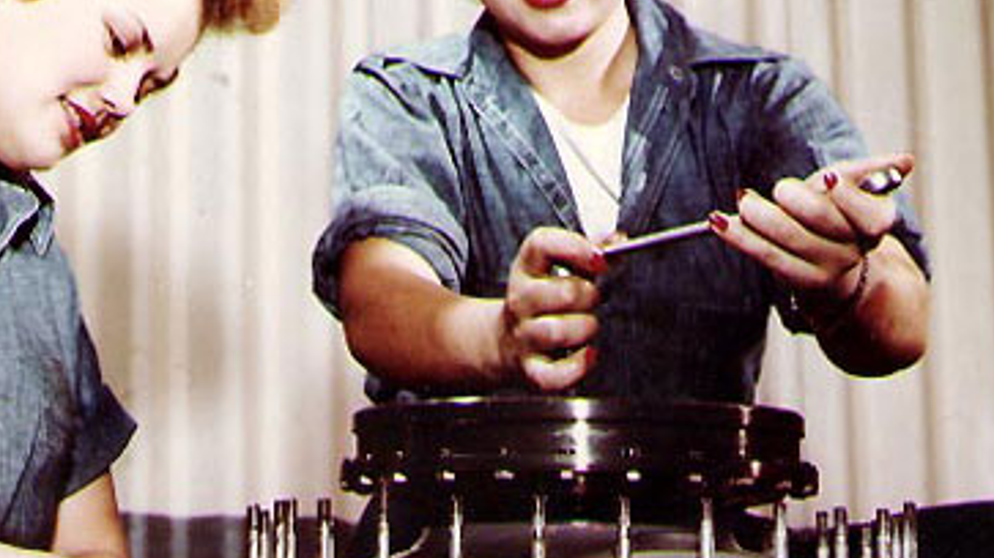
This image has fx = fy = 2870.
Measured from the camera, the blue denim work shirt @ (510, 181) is 2.31 metres away.
